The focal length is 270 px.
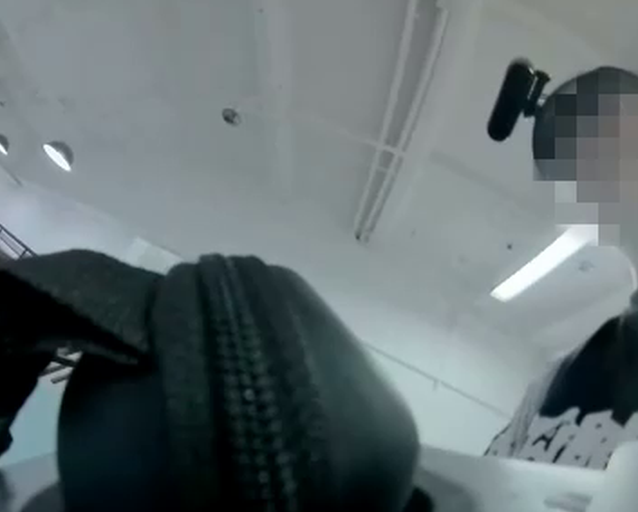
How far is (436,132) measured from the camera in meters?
2.396

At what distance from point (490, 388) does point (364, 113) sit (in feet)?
11.443

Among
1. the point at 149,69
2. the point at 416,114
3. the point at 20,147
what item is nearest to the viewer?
the point at 416,114

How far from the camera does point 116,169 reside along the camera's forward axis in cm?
411.9

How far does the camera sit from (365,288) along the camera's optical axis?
141.29 inches

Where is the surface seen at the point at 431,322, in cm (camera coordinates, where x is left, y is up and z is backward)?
(-145.4, -81.6, -344.6)

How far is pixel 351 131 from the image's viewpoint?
2830mm

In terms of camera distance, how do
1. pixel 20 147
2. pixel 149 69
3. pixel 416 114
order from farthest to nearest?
pixel 20 147
pixel 149 69
pixel 416 114

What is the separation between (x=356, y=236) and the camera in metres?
3.849

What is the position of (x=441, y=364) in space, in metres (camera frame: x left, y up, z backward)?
(-1.563, -1.277, -3.203)

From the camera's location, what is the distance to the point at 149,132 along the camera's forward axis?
3.656m

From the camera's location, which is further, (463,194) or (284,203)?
(284,203)

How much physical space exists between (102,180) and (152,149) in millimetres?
1308

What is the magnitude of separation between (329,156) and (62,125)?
4915 mm

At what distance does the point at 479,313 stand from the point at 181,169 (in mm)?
4989

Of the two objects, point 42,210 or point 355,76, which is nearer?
point 355,76

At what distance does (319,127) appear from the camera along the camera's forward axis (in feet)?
9.607

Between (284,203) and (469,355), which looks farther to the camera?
(284,203)

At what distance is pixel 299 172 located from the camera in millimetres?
3581

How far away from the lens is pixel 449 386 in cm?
308.3

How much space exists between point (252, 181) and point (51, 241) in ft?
13.330

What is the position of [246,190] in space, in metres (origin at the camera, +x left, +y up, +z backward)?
(1.101, 1.049, -4.177)

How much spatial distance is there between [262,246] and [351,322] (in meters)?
1.563
